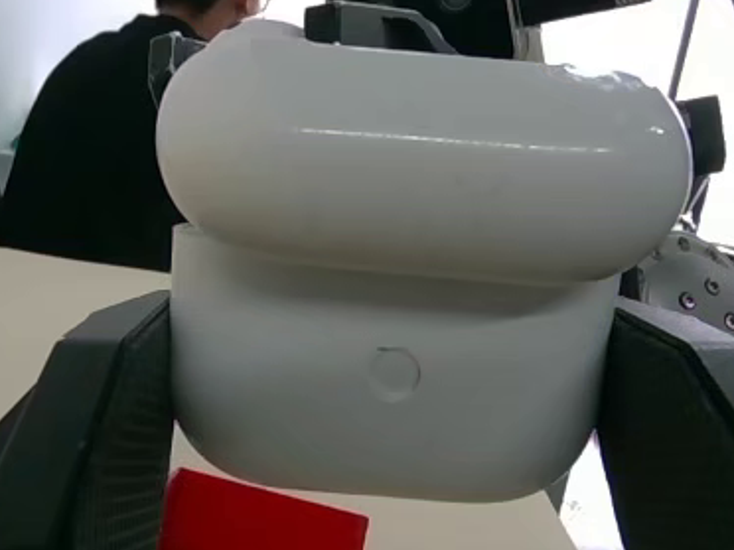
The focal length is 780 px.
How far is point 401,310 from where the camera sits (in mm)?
85

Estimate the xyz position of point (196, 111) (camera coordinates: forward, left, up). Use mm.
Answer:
(76, 17, 16)

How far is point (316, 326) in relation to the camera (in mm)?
85

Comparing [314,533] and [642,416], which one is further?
[314,533]

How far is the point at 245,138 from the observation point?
0.07 metres

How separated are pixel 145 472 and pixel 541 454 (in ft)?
0.14

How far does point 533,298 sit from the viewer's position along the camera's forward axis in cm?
8.6

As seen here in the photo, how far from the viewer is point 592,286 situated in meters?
0.09

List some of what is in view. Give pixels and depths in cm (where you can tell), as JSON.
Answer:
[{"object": "person", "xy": [143, 91]}, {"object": "white case", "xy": [397, 375], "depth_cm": 8.7}]

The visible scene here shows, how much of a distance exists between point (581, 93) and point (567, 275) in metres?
0.02

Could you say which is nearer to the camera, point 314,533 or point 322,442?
point 322,442

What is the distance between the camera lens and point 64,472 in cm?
6.2

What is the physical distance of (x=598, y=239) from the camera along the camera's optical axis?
0.256 ft

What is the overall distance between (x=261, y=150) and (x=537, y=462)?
0.05 meters

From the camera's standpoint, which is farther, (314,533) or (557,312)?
(314,533)

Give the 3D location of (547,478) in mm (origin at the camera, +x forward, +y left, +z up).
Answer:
(90, -20, -23)

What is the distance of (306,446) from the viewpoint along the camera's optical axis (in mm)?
88
